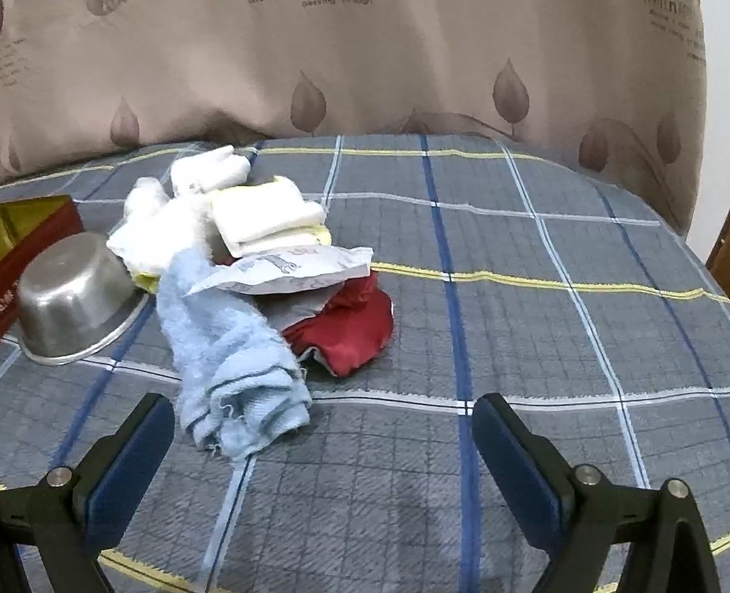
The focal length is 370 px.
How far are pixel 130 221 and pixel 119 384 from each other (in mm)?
136

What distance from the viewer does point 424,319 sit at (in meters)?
0.234

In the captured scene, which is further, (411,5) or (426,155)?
(426,155)

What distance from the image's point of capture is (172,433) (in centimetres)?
9.5

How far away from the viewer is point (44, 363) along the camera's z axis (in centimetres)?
18.4

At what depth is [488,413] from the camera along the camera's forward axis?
0.321 ft

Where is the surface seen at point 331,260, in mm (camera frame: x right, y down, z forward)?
(-16, -17, 173)

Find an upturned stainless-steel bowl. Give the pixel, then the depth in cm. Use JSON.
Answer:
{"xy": [76, 296], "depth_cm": 19.1}

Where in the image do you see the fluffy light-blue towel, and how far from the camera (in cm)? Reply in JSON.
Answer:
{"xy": [233, 357], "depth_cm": 14.7}

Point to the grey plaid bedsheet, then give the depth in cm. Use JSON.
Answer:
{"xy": [537, 302], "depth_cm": 25.0}

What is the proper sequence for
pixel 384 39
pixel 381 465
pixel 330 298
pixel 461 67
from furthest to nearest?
1. pixel 461 67
2. pixel 384 39
3. pixel 330 298
4. pixel 381 465

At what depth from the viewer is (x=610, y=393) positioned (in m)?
0.189

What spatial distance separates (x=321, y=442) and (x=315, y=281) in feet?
0.248

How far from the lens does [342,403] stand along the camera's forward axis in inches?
7.28

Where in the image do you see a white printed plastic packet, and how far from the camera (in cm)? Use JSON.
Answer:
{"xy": [294, 270], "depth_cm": 15.9}

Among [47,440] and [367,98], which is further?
[367,98]

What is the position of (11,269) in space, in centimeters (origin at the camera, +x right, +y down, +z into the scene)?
(-28.6, -2.1, 20.3)

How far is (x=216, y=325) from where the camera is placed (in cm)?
16.1

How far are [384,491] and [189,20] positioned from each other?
20.94 inches

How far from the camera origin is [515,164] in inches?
15.83

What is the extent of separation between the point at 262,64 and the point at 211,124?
0.112 meters
